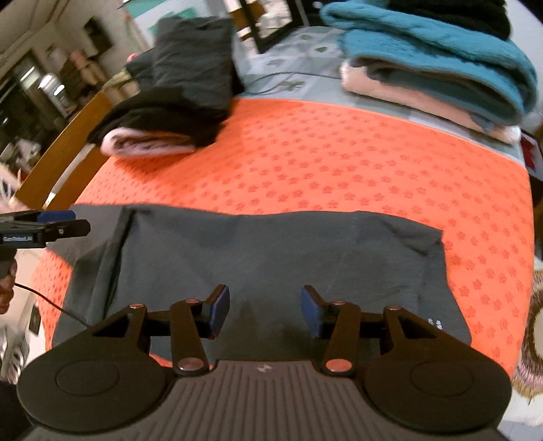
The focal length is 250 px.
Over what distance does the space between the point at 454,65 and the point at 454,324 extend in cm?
28.5

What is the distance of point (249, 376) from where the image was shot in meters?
0.053

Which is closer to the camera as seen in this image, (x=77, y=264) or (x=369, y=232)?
(x=369, y=232)

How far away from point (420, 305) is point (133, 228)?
359 millimetres

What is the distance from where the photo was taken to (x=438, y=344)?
2.26 inches

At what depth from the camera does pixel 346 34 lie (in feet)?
0.908

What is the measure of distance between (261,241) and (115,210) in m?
0.264

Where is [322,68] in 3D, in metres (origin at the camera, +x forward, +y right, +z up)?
(0.441, 0.117, 0.341)

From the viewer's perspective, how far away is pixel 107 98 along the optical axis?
1.857ft

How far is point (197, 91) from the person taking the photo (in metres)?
0.361

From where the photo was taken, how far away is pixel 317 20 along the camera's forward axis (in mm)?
605

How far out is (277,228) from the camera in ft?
0.850

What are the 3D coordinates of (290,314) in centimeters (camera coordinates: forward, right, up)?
(21.1, 2.1, -7.2)

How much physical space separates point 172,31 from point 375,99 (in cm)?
35.1

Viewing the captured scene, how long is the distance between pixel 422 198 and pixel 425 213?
2.0 cm

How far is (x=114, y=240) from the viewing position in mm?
306

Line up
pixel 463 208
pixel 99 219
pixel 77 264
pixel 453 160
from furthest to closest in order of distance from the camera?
pixel 99 219 > pixel 77 264 > pixel 453 160 > pixel 463 208

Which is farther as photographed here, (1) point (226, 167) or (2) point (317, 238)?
(1) point (226, 167)

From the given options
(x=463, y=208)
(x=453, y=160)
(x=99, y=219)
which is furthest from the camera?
(x=99, y=219)

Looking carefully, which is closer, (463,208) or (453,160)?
(463,208)

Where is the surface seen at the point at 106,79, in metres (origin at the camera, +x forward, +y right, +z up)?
(3.193, -2.828, 2.682)

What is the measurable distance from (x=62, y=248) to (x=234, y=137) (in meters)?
0.392

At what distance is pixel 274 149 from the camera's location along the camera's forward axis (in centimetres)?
34.1
